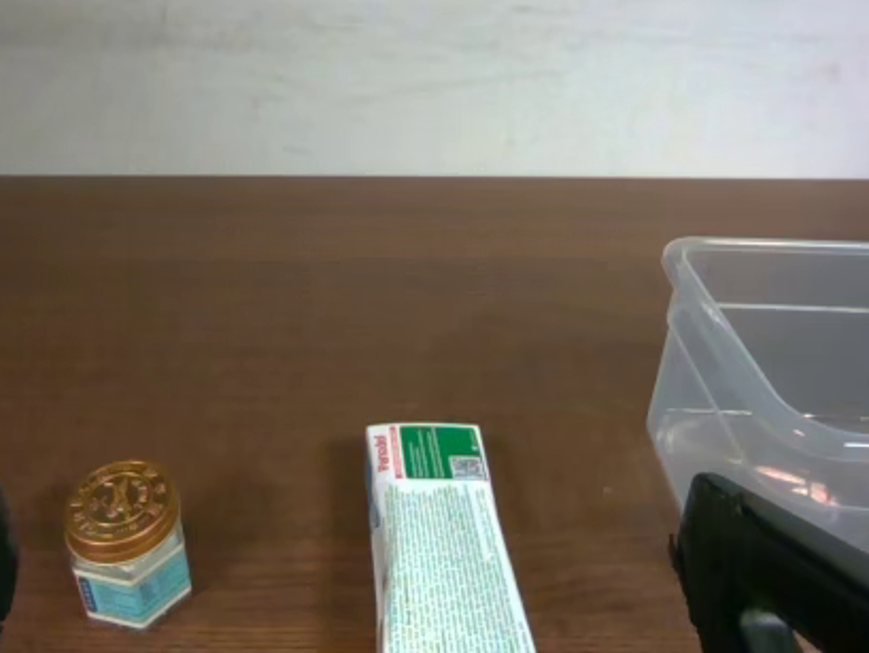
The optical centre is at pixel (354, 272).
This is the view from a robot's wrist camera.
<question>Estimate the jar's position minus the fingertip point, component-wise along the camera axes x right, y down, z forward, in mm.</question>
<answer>(-77, 58, 142)</answer>
